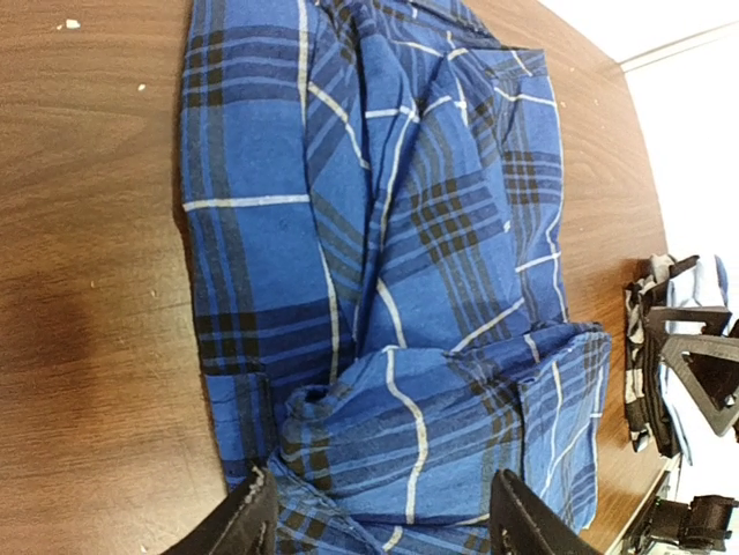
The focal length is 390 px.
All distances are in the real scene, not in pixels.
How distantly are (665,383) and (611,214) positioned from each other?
0.203 meters

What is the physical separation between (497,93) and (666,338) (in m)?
0.194

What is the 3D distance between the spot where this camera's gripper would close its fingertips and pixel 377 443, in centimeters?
3.7

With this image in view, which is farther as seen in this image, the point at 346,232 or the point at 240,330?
the point at 346,232

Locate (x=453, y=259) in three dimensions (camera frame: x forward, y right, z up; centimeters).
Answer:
(20.0, 3.9, 1.5)

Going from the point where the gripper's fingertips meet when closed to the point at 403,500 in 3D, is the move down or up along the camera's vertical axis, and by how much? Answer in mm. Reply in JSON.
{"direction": "down", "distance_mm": 37}

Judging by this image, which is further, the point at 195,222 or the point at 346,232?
the point at 346,232

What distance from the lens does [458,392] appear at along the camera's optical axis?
159mm

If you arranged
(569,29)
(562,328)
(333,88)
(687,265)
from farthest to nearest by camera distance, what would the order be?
(569,29)
(687,265)
(562,328)
(333,88)

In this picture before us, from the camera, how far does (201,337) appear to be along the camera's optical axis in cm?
14.2

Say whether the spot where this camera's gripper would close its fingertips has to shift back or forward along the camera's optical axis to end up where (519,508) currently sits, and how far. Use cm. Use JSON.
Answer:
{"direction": "back", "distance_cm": 2.2}

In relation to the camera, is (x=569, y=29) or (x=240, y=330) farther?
(x=569, y=29)

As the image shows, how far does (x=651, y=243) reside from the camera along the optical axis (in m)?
0.471

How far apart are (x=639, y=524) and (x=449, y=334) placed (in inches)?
20.32

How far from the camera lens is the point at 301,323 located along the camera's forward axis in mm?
156

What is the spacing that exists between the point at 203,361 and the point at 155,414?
0.030 metres

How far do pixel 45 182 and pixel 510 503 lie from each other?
0.623 ft

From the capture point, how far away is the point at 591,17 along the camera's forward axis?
0.420m

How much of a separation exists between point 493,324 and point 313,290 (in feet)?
0.345

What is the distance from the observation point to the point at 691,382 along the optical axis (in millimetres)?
189

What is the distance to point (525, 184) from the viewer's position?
24.0 cm

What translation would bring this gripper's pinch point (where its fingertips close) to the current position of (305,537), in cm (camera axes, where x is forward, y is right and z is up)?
(3.2, -2.9, -4.1)

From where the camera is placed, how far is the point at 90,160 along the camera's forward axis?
0.122 metres

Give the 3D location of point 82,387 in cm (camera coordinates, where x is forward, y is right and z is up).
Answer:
(11.6, -11.4, -3.8)

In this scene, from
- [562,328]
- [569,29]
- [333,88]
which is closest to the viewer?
[333,88]

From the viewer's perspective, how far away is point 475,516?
6.49 inches

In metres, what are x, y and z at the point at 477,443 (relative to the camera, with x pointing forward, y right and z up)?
(0.156, 0.043, -0.067)
